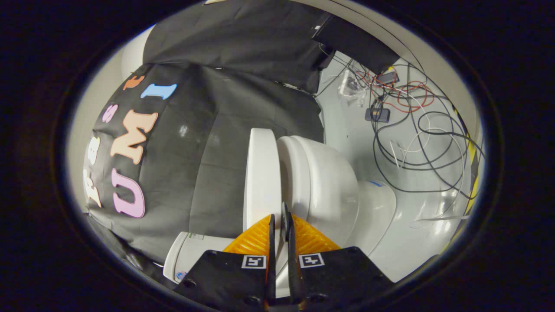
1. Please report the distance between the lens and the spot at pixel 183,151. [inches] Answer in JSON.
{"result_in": 26.1}
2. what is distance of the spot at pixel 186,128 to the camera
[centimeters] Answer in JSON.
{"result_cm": 68.7}
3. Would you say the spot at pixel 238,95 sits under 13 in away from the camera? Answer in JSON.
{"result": false}
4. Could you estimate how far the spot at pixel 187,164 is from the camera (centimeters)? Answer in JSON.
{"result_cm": 66.6}
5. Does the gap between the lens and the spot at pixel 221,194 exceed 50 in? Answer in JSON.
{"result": false}
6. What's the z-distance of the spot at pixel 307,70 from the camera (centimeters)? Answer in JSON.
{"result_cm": 90.3}
